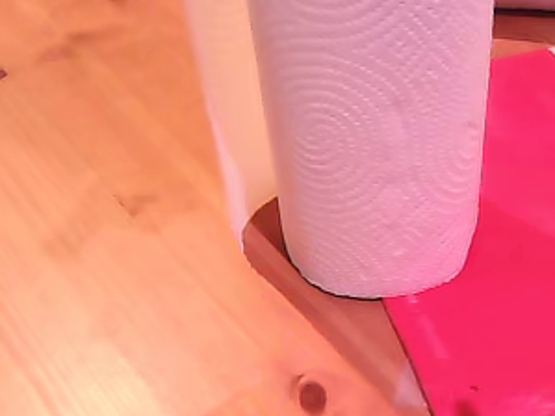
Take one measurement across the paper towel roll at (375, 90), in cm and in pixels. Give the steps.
Real size ≈ 8.7 cm
Opposite edges: (262, 90), (485, 90)
Size in the image = 485 - 262 = 223 px
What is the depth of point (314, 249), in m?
0.379
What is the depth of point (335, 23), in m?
0.290
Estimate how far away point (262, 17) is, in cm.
30.2
